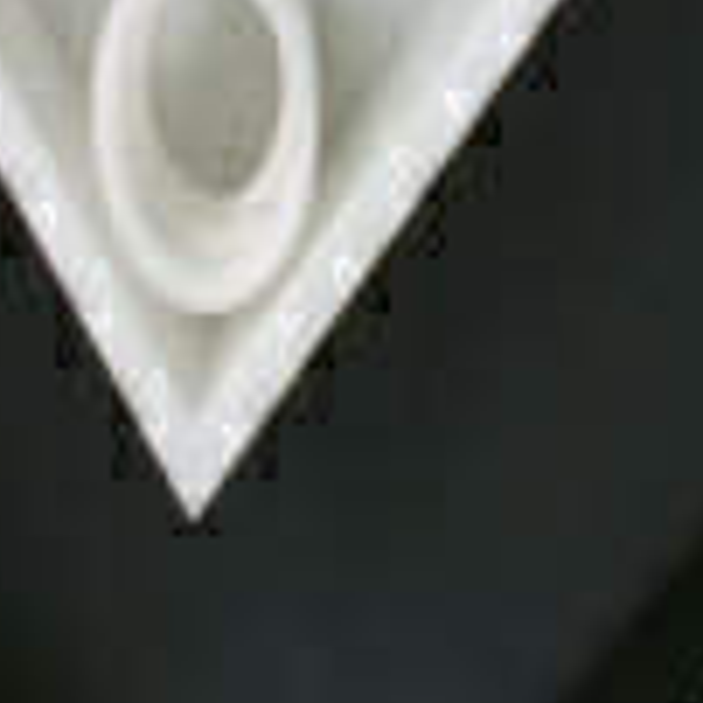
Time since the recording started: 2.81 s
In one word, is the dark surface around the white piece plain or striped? Plain
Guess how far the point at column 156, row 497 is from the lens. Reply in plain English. It's 19.7 cm away.
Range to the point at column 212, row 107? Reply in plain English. The depth is 18.1 cm.
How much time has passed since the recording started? 2.81 s
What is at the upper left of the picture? A white pointed piece with an oval ring
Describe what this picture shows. A blurry close-up shows a white V-shaped piece with a raised oval ring inside it, pointing down against a dark background.
